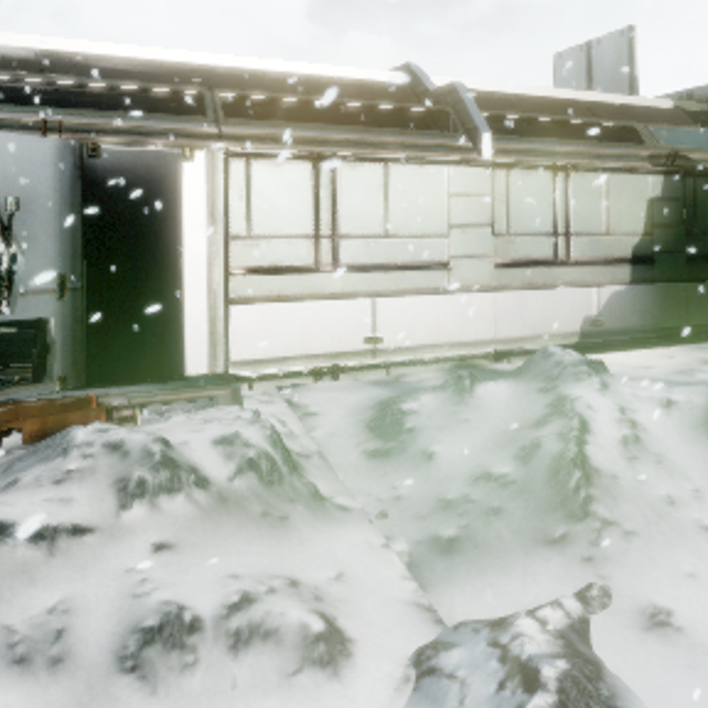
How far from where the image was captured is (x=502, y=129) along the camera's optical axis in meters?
16.4

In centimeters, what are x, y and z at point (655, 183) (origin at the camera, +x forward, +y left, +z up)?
(1168, -479, 271)

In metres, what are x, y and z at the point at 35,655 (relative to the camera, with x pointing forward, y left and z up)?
(5.18, 1.72, -1.64)

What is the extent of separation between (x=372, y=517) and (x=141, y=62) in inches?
315

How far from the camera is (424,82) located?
12682mm

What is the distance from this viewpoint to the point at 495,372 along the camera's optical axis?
10670 mm

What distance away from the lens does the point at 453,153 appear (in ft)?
35.8

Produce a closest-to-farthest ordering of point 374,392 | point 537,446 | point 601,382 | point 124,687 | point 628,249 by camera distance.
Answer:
point 124,687 → point 537,446 → point 601,382 → point 374,392 → point 628,249

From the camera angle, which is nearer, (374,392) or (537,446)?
(537,446)

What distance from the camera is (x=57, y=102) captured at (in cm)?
1377

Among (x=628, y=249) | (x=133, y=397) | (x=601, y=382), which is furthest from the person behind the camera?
(x=628, y=249)

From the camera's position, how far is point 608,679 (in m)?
4.97

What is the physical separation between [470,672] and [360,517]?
2294 mm

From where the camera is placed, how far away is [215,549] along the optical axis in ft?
20.2

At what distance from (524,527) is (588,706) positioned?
205cm

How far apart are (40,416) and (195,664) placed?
3.65 meters

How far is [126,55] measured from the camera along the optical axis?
12012 mm

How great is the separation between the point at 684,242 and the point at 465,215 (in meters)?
4.05

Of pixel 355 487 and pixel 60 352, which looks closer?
pixel 355 487

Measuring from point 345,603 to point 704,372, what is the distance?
20.6ft

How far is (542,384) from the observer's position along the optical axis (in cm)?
858

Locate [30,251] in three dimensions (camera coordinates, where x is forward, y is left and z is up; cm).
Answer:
(881, 323, 113)

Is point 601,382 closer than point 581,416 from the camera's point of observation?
No
